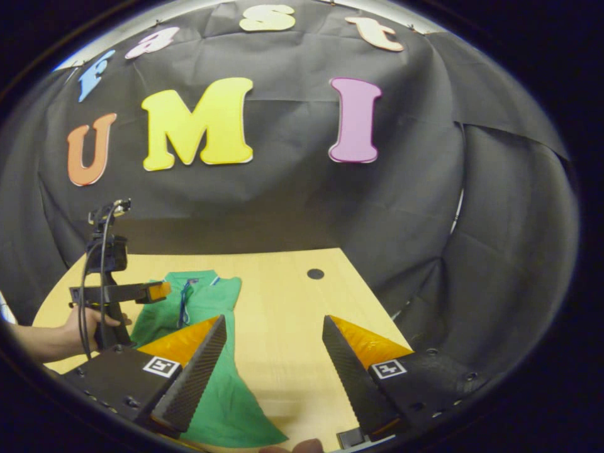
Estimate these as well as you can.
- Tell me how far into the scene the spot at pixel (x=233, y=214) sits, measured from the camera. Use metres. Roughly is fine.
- about 0.58 m
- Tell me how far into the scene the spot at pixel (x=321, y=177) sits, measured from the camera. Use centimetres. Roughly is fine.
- about 58 cm
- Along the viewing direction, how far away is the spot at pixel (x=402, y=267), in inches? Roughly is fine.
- about 28 in
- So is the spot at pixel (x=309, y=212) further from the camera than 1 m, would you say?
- nope
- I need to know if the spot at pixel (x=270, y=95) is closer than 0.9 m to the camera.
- yep
